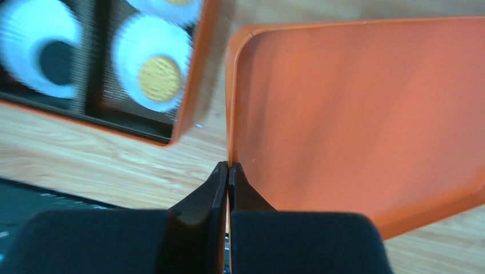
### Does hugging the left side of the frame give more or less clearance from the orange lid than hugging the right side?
More.

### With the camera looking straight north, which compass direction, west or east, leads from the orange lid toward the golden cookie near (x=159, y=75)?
West.

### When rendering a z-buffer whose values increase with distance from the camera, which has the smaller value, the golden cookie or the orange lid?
The orange lid.

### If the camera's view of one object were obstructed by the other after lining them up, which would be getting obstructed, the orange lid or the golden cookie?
The golden cookie.

